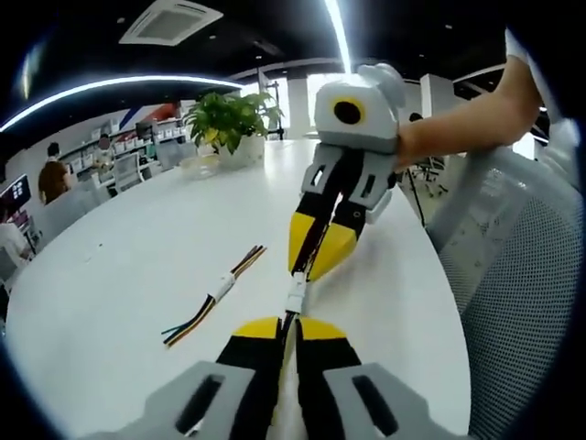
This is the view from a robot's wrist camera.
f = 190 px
> Calculate the distance from pixel (433, 177) to pixel (280, 73). Answer in meters.
5.03 m
> I'm checking: pixel (280, 73) further than 7 m from the camera? (Y/N)
N
> closer to camera: pixel (359, 233) or pixel (429, 199)?
Pixel (359, 233)
> Which of pixel (362, 240) and pixel (433, 177) is at the greater distance from the camera?
Pixel (433, 177)
